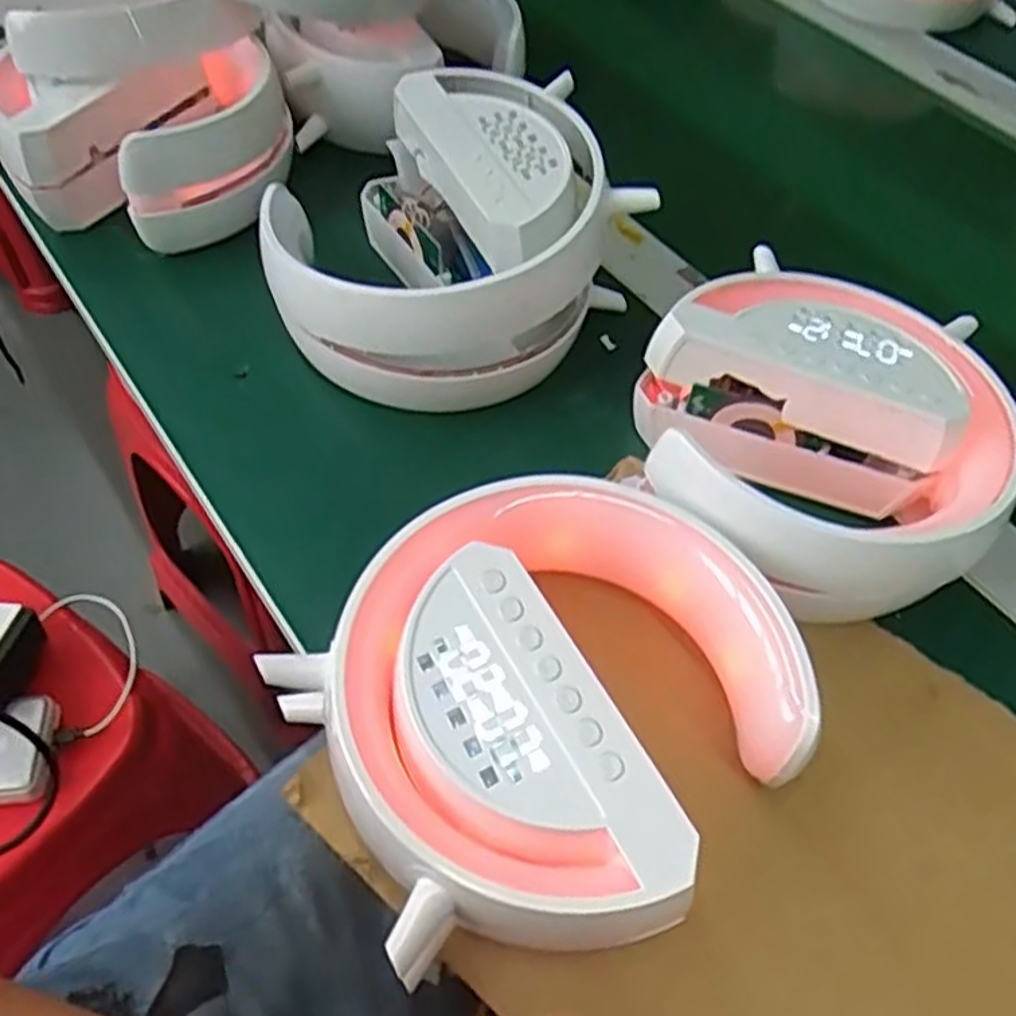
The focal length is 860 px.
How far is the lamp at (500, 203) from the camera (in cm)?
41.3
